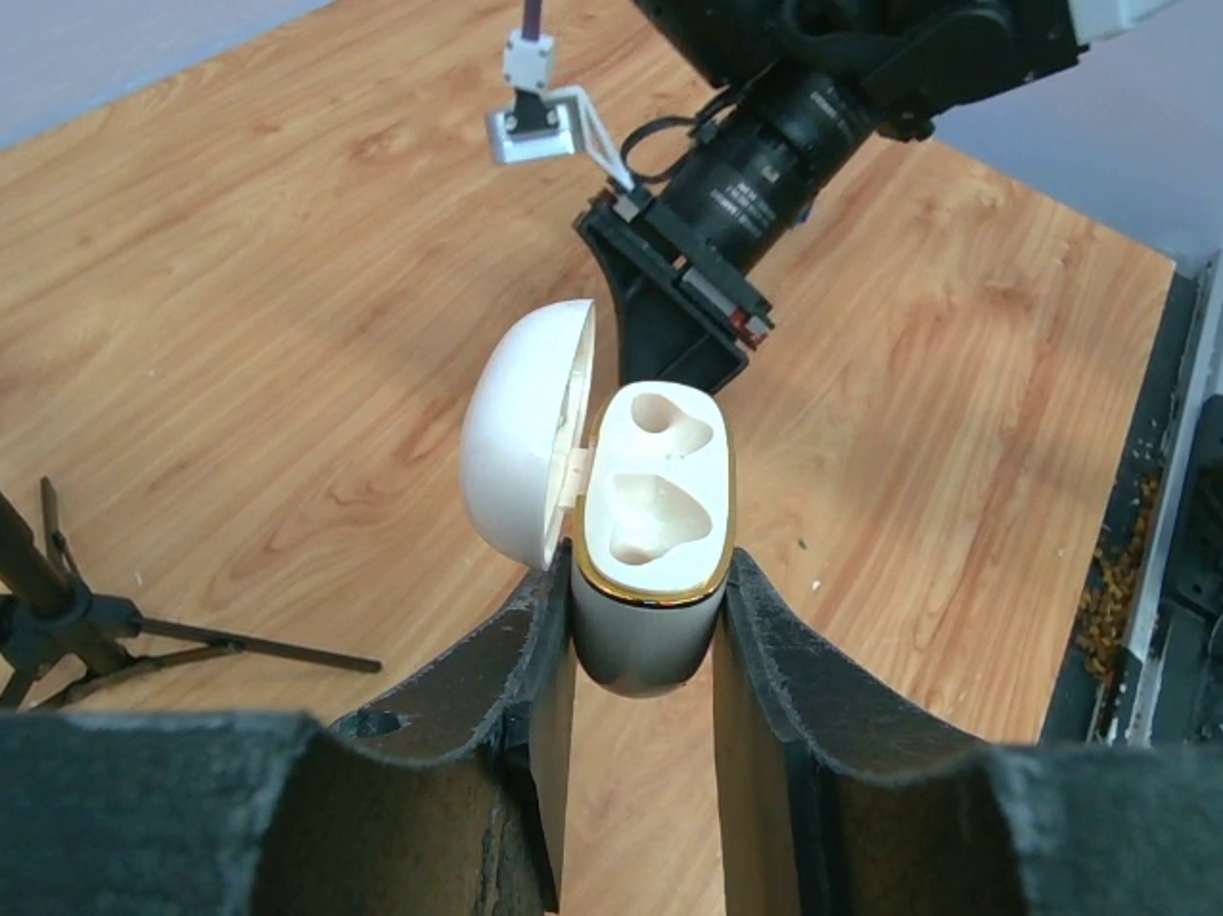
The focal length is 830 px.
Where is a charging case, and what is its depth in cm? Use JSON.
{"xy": [639, 480], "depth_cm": 12.3}
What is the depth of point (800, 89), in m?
0.35
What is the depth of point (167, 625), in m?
0.33
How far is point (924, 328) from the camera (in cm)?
59.2
